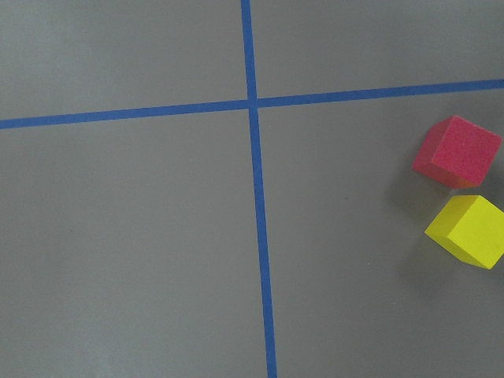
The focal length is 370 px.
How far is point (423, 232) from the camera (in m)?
0.380
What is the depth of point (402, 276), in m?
0.380
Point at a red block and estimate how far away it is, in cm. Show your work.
Location: (457, 153)
Edge pixels: (426, 138), (488, 168)
Size in the image = sqrt((488 - 426)**2 + (168 - 138)**2) = 69 px
Actual size ~ 6.3 cm
Depth = focal length * actual size / size in the image = 370 * 6.3 / 69 = 33.8 cm
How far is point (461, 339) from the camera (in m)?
0.376
